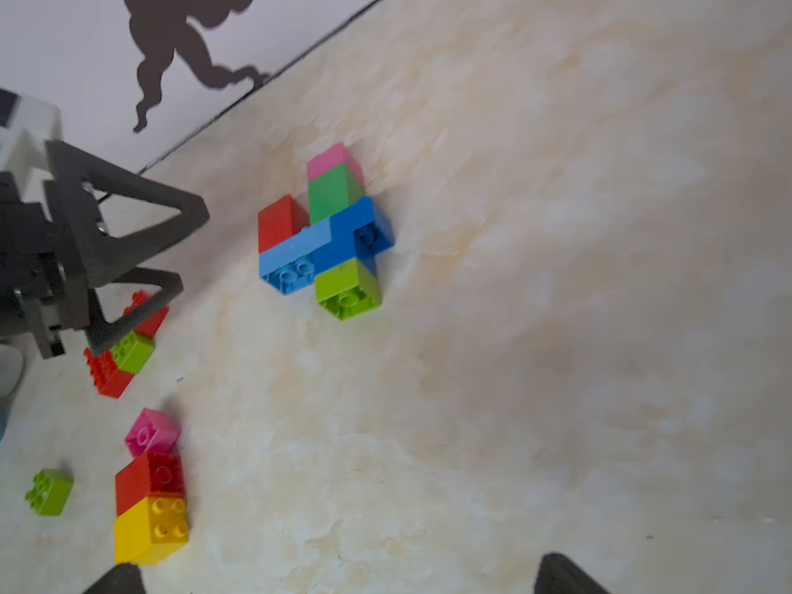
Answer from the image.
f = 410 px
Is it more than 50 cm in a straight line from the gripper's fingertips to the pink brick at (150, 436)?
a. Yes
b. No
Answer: b
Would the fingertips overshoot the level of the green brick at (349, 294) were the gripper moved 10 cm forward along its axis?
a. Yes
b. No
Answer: b
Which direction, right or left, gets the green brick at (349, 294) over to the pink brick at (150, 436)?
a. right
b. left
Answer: b
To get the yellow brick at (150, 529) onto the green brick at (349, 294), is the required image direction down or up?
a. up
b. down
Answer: a
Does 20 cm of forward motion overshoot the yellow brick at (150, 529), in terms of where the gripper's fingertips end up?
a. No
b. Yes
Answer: b
